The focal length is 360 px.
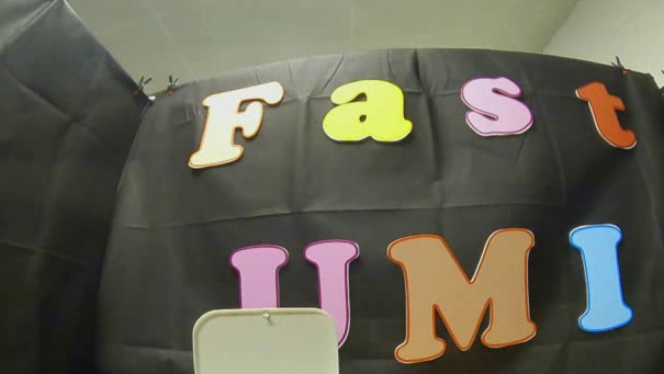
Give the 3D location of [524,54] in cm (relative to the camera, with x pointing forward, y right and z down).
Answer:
(89.1, 56.4, -50.9)

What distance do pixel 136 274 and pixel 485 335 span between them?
0.884 meters

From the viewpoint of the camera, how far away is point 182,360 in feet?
2.319

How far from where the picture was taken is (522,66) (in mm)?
869

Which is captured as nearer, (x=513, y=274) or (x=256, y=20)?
(x=513, y=274)

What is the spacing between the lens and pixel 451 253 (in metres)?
0.681

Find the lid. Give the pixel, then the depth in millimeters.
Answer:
[266,371], 375 millimeters

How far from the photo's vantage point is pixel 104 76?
2.618 feet

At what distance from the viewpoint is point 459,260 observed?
0.685m

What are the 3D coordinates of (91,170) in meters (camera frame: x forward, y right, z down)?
(0.769, -0.632, -0.094)

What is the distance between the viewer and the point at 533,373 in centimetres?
55.9

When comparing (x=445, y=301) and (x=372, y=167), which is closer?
(x=445, y=301)

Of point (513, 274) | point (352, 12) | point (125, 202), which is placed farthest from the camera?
point (352, 12)

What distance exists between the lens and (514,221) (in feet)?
2.270

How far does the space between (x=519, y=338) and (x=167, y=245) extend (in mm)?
905

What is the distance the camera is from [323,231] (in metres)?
0.782

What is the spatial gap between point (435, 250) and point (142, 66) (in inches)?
94.36

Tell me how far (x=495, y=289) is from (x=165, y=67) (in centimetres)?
245.6
